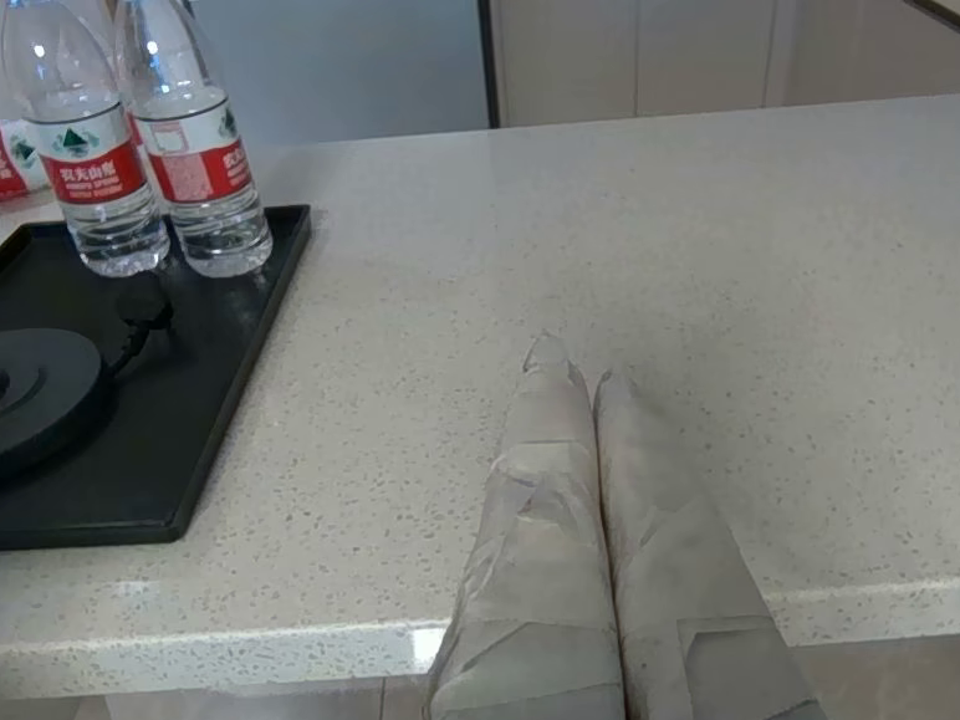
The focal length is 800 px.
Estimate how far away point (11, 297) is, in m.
0.583
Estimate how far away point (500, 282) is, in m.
0.561
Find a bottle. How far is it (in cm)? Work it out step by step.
Pixel: (177, 101)
Edges: (146, 150), (233, 118)
Span in pixels = √((233 − 146)² + (150 − 118)²) = 93 px
True span ≈ 6.2 cm
Distance from the camera = focal length × true span / span in pixels = 800 × 6.2 / 93 = 53.3 cm
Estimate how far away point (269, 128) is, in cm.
183.5
